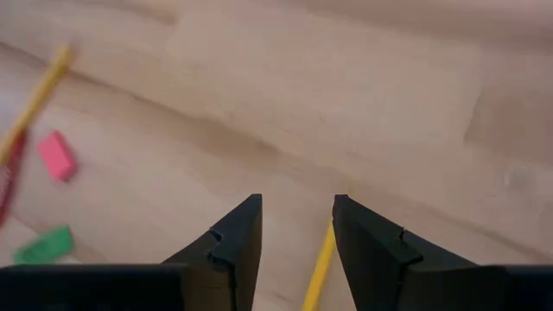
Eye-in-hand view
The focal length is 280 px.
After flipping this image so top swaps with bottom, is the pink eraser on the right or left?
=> left
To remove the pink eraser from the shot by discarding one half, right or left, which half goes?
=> left
